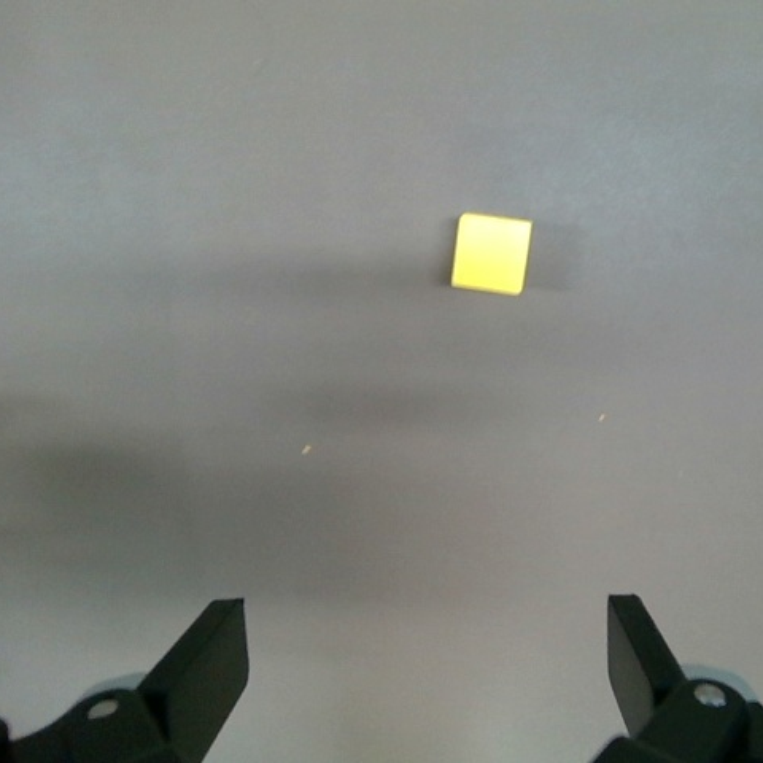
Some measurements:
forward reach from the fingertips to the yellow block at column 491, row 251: 28 cm
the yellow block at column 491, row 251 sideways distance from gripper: Right 3 cm
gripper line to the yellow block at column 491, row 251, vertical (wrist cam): Up 12 cm
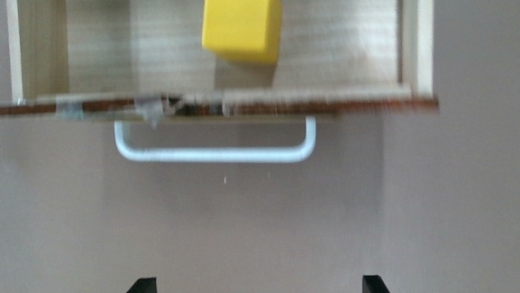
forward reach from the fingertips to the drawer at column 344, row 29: 14 cm
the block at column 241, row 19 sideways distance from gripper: Left 2 cm
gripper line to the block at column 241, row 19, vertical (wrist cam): Up 15 cm
